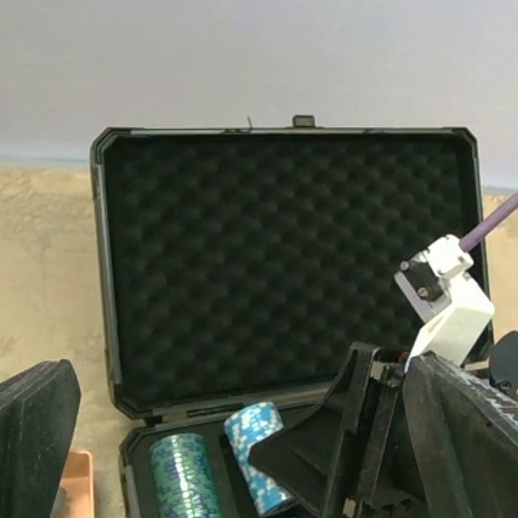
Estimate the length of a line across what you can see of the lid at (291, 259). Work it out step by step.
Real size ~ 20.8 cm
Edge pixels: (282, 130), (302, 389)
Apparent size = sqrt((302 - 282)**2 + (389 - 130)**2) = 260 px
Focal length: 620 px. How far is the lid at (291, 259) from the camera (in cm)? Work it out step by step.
Distance = focal length * real size / apparent size = 620 * 20.8 / 260 = 49.6 cm
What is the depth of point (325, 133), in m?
0.502
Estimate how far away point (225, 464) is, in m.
0.432
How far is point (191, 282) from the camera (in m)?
0.472
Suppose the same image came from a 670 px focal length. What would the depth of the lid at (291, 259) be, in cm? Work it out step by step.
Distance = focal length * real size / apparent size = 670 * 20.8 / 260 = 53.6 cm
